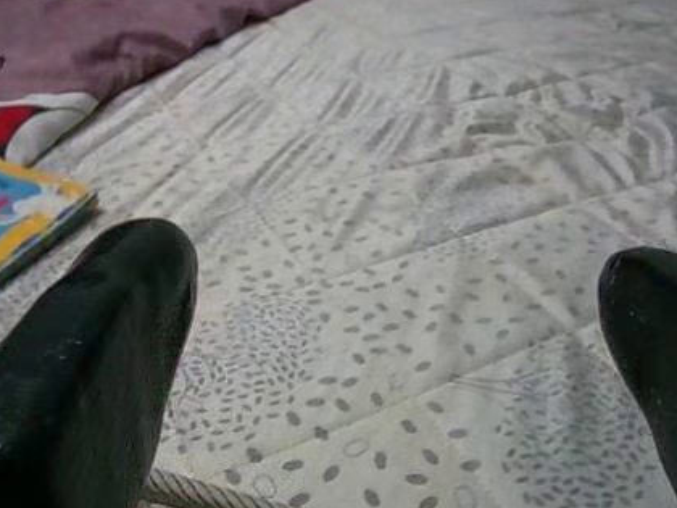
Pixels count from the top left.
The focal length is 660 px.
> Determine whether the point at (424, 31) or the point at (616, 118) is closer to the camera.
the point at (616, 118)
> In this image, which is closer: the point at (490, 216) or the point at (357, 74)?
the point at (490, 216)
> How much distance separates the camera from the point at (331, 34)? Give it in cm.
75 cm
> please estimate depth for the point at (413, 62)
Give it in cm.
68 cm
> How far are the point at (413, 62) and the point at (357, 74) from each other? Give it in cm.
7 cm
